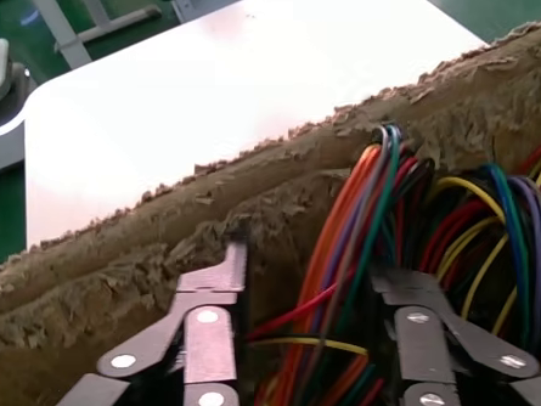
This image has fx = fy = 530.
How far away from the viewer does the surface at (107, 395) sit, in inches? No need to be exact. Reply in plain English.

The depth of the surface at (107, 395) is 4 inches.

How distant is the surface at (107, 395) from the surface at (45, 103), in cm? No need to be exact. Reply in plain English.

Measured point to point, the surface at (45, 103) and the surface at (107, 395) are 80 centimetres apart.

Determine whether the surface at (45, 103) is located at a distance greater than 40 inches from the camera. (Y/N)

N

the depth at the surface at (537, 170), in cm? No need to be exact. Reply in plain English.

From where the picture was taken, the surface at (537, 170) is about 18 centimetres away.

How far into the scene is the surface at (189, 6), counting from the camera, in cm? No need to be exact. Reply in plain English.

Seen from the camera, the surface at (189, 6) lies at a depth of 143 centimetres.

